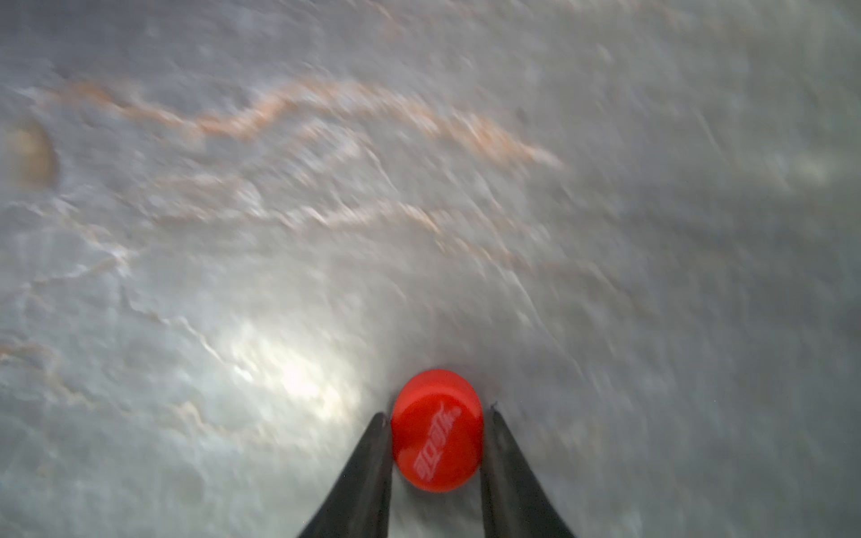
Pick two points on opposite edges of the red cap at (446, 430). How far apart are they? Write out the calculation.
Actual size ~ 2.7 cm
Opposite edges: (392, 430), (483, 430)
Apparent size = 483 - 392 = 91 px
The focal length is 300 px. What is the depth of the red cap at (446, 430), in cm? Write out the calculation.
Depth = focal length * actual size / apparent size = 300 * 2.7 / 91 = 8.9 cm
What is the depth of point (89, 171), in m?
0.104
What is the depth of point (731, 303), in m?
0.097
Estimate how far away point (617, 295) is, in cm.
9.8
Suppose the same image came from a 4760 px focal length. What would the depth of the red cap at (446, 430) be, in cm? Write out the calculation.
Depth = focal length * actual size / apparent size = 4760 * 2.7 / 91 = 141.2 cm
